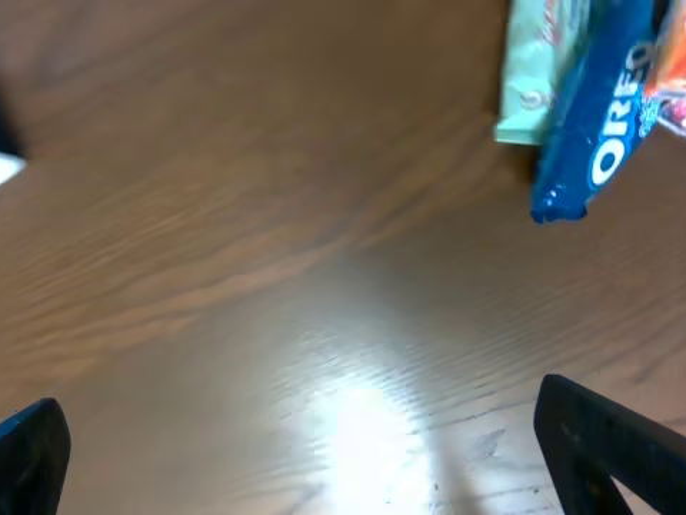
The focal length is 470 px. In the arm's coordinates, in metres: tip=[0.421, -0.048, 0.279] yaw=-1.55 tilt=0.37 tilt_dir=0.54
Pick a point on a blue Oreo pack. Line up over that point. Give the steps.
Blue Oreo pack: pixel (600, 122)
Spot straight below the gripper: (355, 261)
Gap right in the picture ≈ 0.149 m
Gap up in the picture ≈ 0.097 m
Picture right, in the arm's axes = (cos(yaw), sin(yaw)) = (cos(-1.55), sin(-1.55)) = (0.021, -1.000)
Picture up, in the arm's axes = (-sin(yaw), cos(yaw)) = (1.000, 0.021)
Move = gap right · picture right + gap up · picture up = 0.149 · (0.021, -1.000) + 0.097 · (1.000, 0.021) = (0.100, -0.147) m
Goal = tip + move = (0.421, -0.048) + (0.100, -0.147) = (0.521, -0.195) m
Length of the move = √(0.100² + (-0.147)²) = 0.178 m
Lined up to begin with (within 0.02 m)? 0.178 ≥ 0.02, so no
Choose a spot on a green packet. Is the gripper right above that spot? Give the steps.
Green packet: pixel (546, 26)
Spot straight below the gripper: (355, 261)
Gap right in the picture ≈ 0.118 m
Gap up in the picture ≈ 0.159 m
Picture right, in the arm's axes = (cos(yaw), sin(yaw)) = (cos(-1.55), sin(-1.55)) = (0.021, -1.000)
Picture up, in the arm's axes = (-sin(yaw), cos(yaw)) = (1.000, 0.021)
Move = gap right · picture right + gap up · picture up = 0.118 · (0.021, -1.000) + 0.159 · (1.000, 0.021) = (0.161, -0.115) m
Goal = tip + move = (0.421, -0.048) + (0.161, -0.115) = (0.582, -0.163) m
Length of the move = √(0.161² + (-0.115)²) = 0.198 m
Lined up (within 0.02 m)? 0.198 ≥ 0.02, so no
